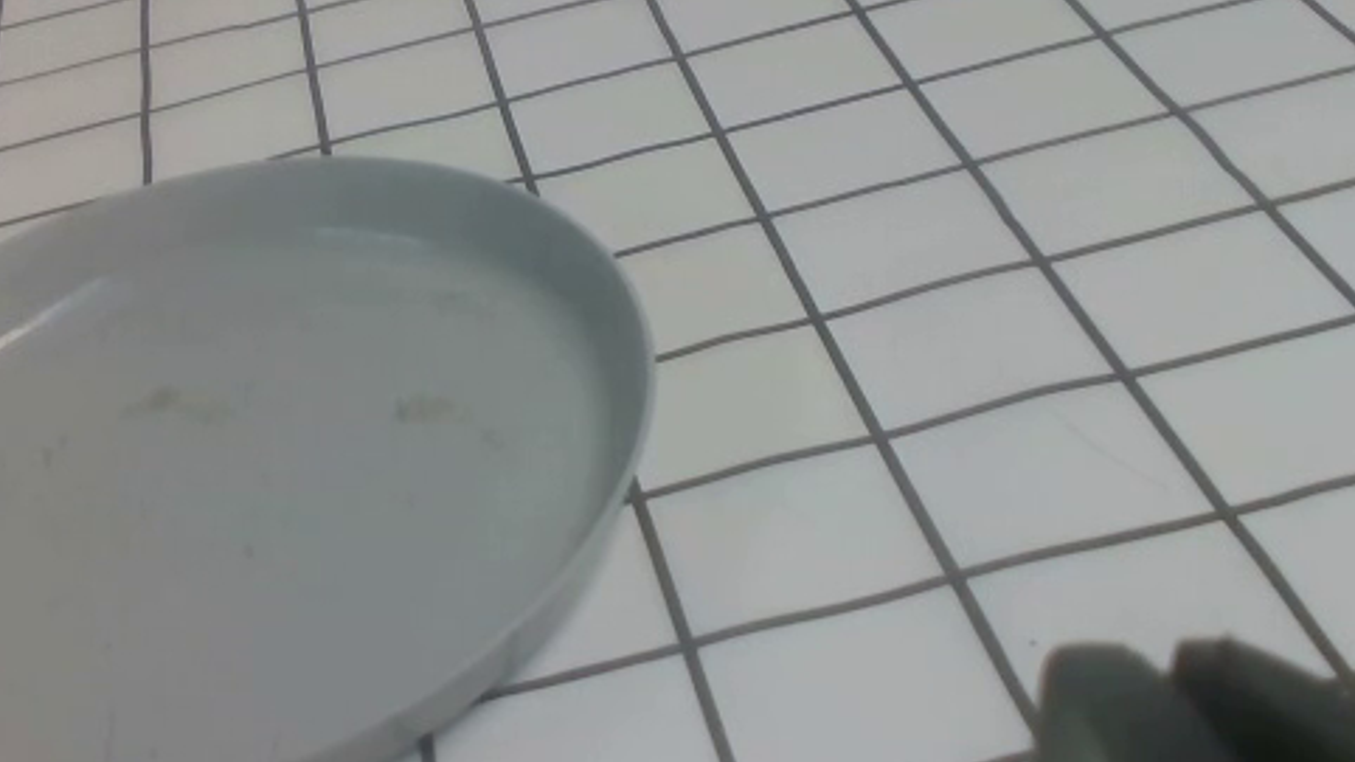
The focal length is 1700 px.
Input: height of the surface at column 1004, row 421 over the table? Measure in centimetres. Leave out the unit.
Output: 0.0
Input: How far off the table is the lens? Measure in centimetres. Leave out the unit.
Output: 23.1
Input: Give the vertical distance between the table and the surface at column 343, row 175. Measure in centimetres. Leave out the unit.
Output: 1.8
